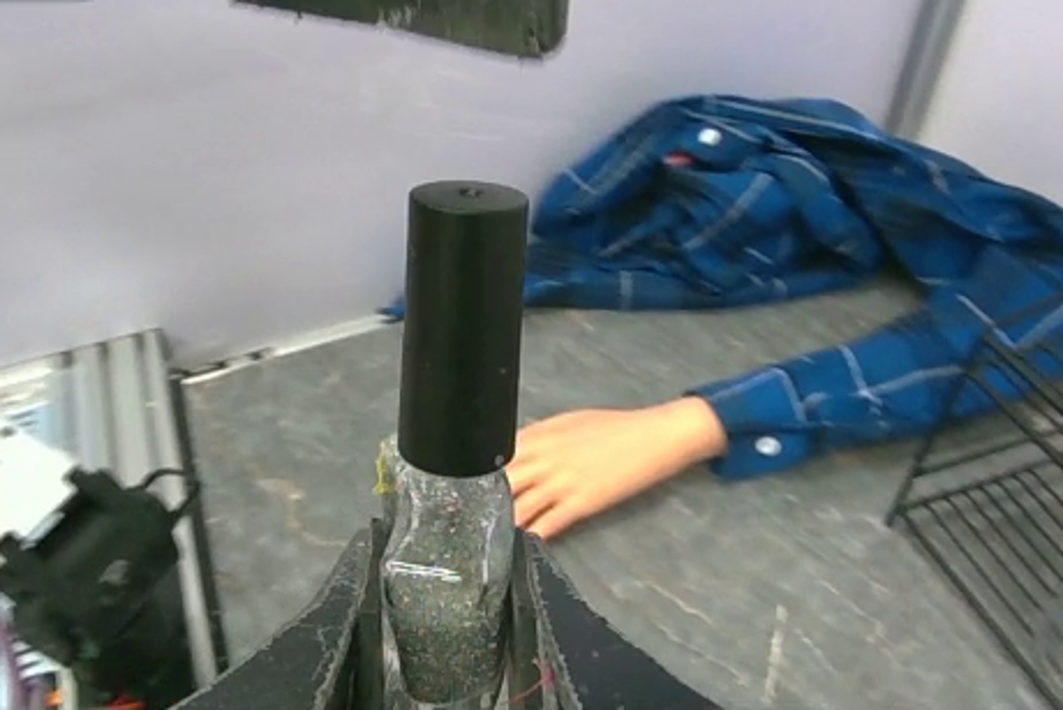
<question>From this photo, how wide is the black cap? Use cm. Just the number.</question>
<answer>1.4</answer>
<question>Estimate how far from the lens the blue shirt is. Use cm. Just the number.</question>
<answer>69.7</answer>
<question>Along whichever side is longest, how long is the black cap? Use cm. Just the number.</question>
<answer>3.6</answer>
